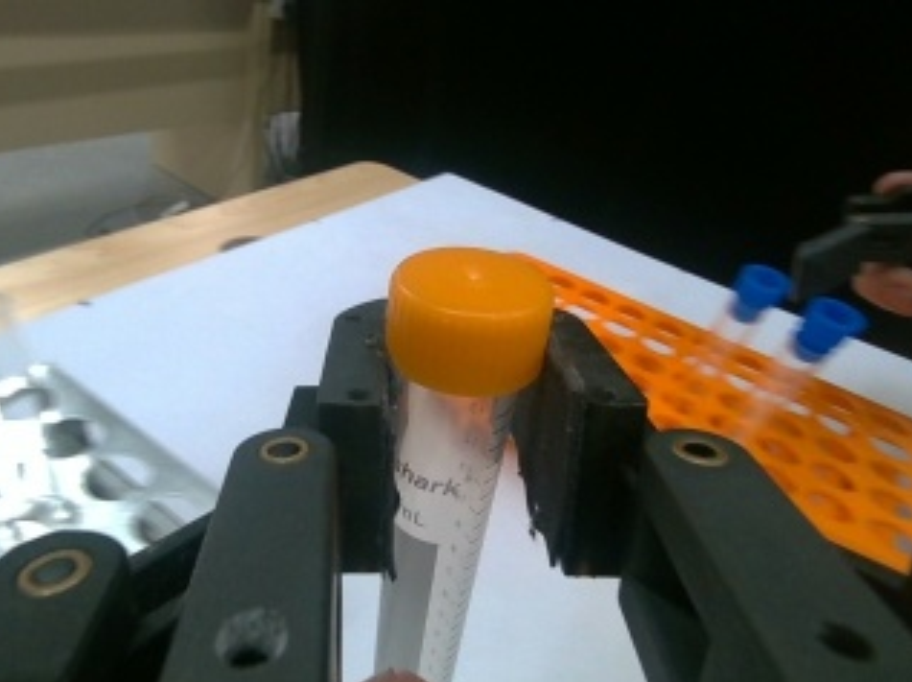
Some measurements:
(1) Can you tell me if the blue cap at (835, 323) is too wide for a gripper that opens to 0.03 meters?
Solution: No
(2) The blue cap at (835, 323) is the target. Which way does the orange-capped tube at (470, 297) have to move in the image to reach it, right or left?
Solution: Right
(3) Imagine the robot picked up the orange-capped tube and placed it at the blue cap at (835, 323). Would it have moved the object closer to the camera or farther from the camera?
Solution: Farther
